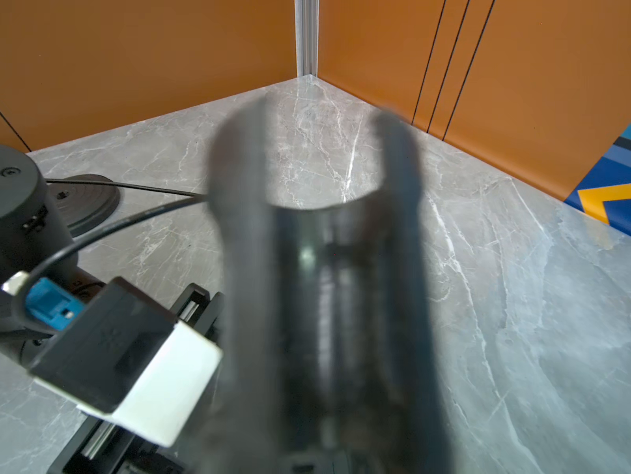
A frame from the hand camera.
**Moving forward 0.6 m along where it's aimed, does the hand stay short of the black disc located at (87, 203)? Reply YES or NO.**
NO

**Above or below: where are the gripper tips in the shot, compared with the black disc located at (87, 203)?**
below

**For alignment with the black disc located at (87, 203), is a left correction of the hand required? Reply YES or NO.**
YES

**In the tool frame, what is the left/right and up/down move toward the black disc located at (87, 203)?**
left: 0.285 m; down: 0.034 m

